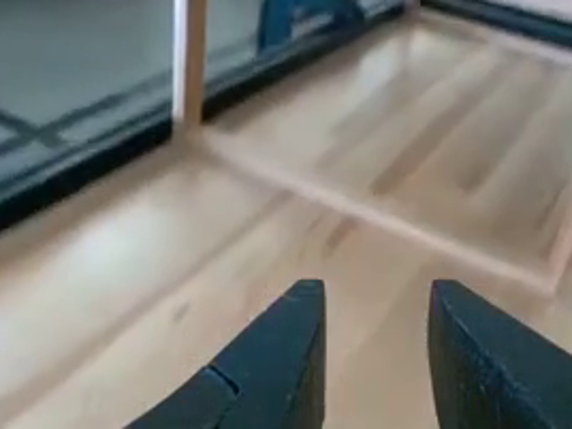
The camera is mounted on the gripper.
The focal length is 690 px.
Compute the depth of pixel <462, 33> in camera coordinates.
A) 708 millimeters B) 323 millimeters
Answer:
A) 708 millimeters
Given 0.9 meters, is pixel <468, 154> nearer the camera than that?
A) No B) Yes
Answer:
B) Yes
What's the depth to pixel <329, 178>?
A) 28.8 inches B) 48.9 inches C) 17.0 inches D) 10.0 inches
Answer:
C) 17.0 inches
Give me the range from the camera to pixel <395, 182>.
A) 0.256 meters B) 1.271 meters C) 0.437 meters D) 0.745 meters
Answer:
C) 0.437 meters
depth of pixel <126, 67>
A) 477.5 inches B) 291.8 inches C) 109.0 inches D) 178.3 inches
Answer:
C) 109.0 inches
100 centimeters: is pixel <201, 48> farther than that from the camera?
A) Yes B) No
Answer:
B) No
